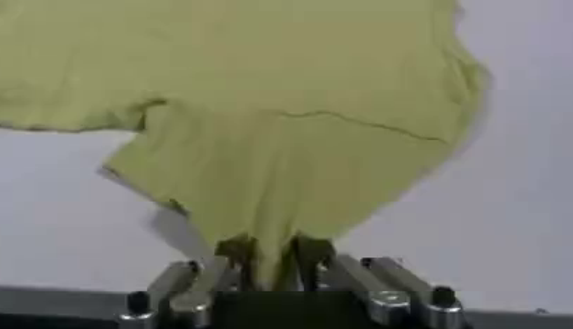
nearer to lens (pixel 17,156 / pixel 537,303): pixel 537,303
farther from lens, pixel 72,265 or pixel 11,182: pixel 11,182
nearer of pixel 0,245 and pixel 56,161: pixel 0,245
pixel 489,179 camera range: 10.8 inches
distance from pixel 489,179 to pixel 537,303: 3.1 inches
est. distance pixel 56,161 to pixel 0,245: 2.5 inches
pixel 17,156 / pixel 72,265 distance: 3.8 inches
